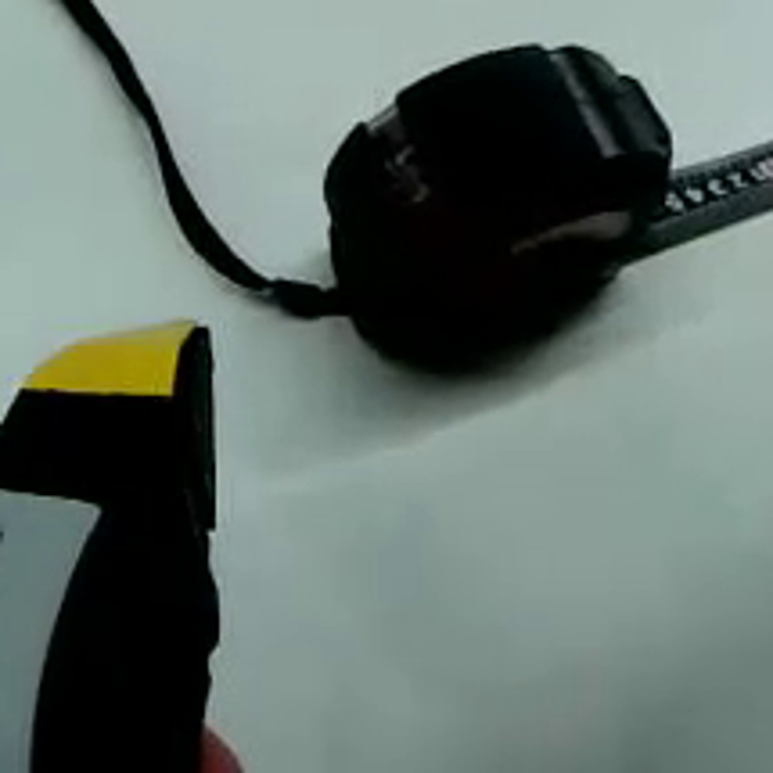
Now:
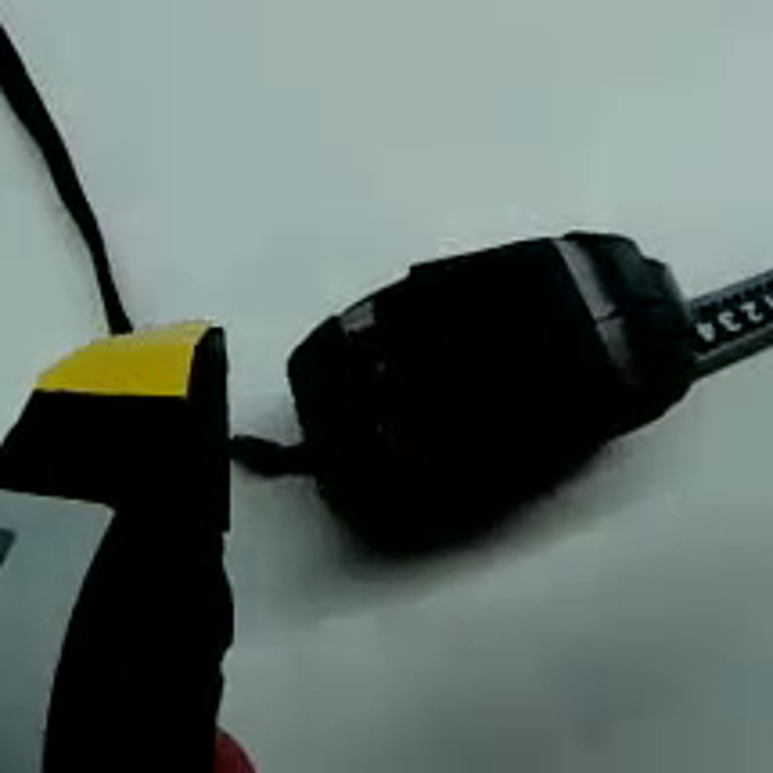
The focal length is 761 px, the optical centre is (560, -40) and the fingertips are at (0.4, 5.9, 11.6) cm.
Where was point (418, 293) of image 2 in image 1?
[437, 96]
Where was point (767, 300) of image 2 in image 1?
[752, 171]
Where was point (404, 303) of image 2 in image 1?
[423, 107]
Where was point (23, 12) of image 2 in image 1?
out of view
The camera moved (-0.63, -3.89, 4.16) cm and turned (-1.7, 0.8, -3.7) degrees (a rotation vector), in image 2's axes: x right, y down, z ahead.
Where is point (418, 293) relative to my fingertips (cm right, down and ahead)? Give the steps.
Match in image 1: (437, 96)
Lens distortion: too large to triangulate
Depth by eye ≈ 12.3 cm
Right of the camera ≈ -2.5 cm
Down from the camera ≈ 5.8 cm
From the fingertips = (right, down, depth) - fingertips = (-2.5, 5.8, 12.3) - (0.4, 5.9, 11.6) = (-2.9, -0.1, 0.7) cm
Between the fingers? maybe
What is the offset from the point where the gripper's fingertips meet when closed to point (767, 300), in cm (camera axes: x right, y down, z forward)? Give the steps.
Match in image 1: (752, 171)
Lens distortion: too large to triangulate
Depth by eye ≈ 22.7 cm
Right of the camera ≈ 6.8 cm
Down from the camera ≈ 11.2 cm
From the fingertips = (right, down, depth) - fingertips = (6.8, 11.2, 22.7) - (0.4, 5.9, 11.6) = (6.4, 5.3, 11.1) cm
Between the fingers? no
